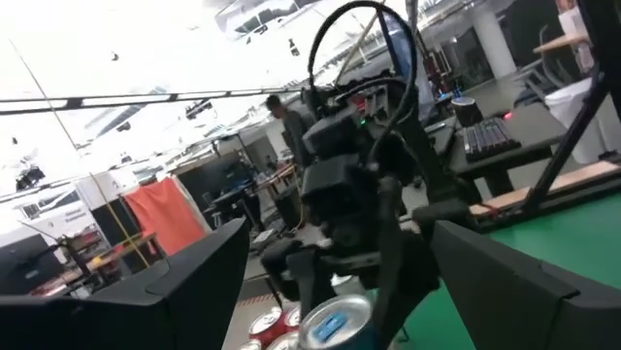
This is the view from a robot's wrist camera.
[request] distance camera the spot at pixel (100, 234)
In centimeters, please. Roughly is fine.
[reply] approximately 415 centimeters
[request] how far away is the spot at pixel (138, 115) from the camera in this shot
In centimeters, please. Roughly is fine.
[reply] approximately 432 centimeters
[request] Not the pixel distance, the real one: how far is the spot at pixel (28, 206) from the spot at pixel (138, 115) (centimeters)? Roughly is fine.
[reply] approximately 171 centimeters
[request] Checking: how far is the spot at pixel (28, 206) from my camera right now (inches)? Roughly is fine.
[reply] approximately 152 inches
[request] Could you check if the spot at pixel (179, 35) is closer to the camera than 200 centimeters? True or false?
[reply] false
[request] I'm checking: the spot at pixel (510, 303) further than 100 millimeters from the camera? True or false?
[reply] false
